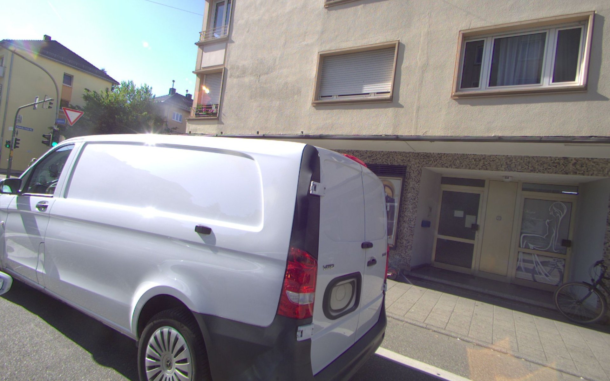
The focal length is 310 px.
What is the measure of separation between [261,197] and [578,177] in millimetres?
6981

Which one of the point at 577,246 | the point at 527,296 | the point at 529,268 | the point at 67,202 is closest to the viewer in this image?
the point at 67,202

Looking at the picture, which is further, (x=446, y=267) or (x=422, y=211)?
(x=446, y=267)

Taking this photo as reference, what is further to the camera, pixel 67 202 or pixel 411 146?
pixel 411 146

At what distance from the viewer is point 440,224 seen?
8.28 m

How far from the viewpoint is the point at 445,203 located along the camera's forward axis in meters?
8.25

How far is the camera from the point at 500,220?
7.60 metres

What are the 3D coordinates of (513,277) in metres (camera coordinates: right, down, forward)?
(4.87, 1.79, 7.38)

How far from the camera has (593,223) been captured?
613 cm

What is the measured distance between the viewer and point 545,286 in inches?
278

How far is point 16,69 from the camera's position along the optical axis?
101ft

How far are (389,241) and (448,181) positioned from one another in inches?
248

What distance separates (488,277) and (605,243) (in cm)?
243

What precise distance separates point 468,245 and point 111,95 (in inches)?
1437

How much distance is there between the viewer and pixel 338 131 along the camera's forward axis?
8516 millimetres

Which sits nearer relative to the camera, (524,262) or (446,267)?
(524,262)

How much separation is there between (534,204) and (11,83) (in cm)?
4291

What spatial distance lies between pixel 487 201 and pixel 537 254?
1547 mm

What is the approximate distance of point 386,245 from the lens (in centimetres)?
267

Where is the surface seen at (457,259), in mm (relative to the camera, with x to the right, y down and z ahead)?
(3870, 1485, 8036)

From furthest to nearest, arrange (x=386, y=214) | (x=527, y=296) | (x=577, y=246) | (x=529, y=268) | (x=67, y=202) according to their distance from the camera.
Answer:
(x=529, y=268) → (x=577, y=246) → (x=527, y=296) → (x=67, y=202) → (x=386, y=214)

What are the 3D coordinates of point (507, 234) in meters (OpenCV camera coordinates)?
(4.82, 0.82, 7.51)

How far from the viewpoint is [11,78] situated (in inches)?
1209
